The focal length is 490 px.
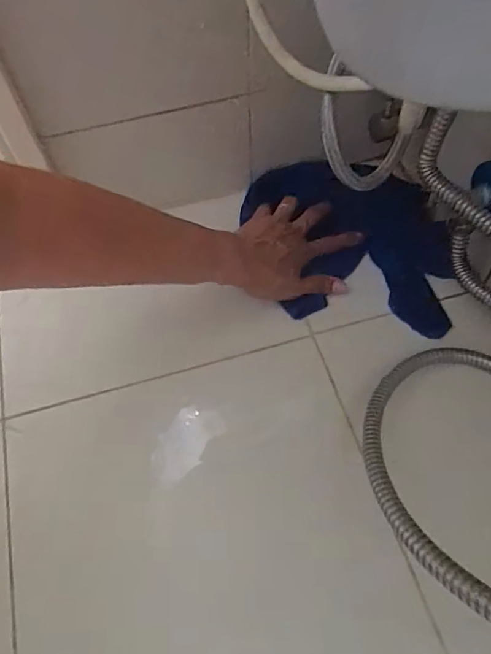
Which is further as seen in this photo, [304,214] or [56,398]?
[304,214]

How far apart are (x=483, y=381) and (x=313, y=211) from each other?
0.232 meters

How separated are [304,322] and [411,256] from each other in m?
0.139

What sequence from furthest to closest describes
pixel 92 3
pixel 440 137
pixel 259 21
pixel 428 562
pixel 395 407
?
1. pixel 92 3
2. pixel 395 407
3. pixel 440 137
4. pixel 259 21
5. pixel 428 562

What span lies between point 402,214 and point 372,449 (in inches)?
11.09

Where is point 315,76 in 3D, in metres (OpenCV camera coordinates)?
(0.050, -0.179, 0.350)

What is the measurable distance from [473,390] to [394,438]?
0.283 feet

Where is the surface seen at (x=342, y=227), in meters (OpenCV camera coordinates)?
(0.102, -0.106, 0.519)

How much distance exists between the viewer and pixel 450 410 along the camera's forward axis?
44.1cm

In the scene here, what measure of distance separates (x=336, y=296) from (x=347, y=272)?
0.031m

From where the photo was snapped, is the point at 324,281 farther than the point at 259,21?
Yes

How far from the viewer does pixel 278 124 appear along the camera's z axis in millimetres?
506

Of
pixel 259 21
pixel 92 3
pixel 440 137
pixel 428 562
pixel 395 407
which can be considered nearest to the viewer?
pixel 428 562

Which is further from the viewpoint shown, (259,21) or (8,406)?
(8,406)

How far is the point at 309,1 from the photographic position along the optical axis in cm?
43.3

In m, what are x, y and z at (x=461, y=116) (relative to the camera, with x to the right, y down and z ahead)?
(0.164, -0.160, 0.372)

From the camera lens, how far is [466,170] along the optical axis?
1.350 ft

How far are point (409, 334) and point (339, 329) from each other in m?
0.069

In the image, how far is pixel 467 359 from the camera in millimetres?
445

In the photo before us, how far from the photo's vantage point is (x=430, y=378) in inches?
17.52

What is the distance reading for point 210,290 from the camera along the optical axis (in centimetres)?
48.5

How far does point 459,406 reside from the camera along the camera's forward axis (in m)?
0.441

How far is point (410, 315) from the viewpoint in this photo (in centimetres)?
48.8
